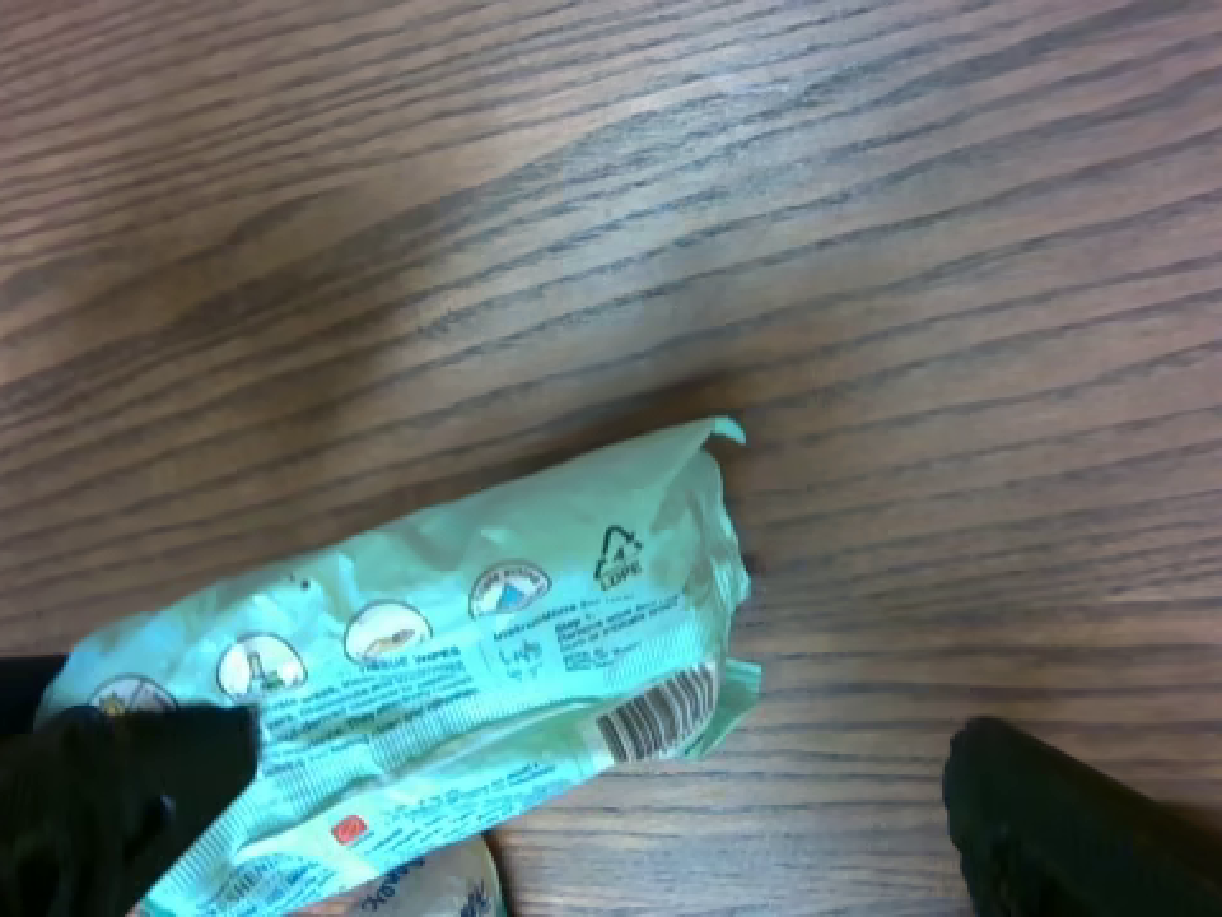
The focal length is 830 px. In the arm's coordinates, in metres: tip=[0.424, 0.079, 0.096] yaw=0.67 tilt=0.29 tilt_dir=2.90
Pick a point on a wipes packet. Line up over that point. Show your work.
Wipes packet: at (474, 658)
Spot straight below the gripper: (599, 626)
Error right in the picture ≈ -0.018 m
Error up in the picture ≈ -0.004 m
Picture right, in the arm's axes = (cos(yaw), sin(yaw)) = (cos(0.67), sin(0.67)) = (0.784, 0.621)
Picture up, in the arm's axes = (-sin(yaw), cos(yaw)) = (-0.621, 0.784)
Move = error right * picture right + error up * picture up = -0.018 * (0.784, 0.621) + (-0.004) * (-0.621, 0.784) = (-0.012, -0.014) m
Target = tip + move = (0.424, 0.079) + (-0.012, -0.014) = (0.412, 0.065) m
Distance to move = sqrt((-0.012)^2 + (-0.014)^2) = 0.018 m
Already lined up (within 0.02 m)? 0.018 < 0.02, so yes
